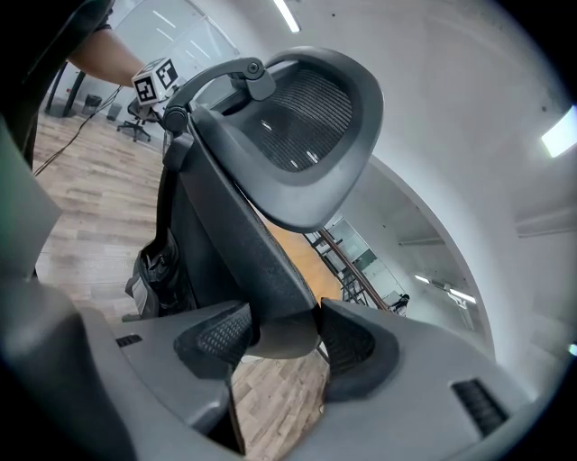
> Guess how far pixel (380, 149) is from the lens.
roughly 1.53 meters
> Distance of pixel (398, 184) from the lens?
roughly 1.51 meters
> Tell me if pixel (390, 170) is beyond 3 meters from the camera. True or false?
false
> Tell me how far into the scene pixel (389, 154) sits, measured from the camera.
roughly 1.49 meters
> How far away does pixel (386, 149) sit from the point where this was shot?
roughly 1.51 meters
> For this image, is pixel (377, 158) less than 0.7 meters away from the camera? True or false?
false
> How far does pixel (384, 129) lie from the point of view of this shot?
roughly 1.57 meters
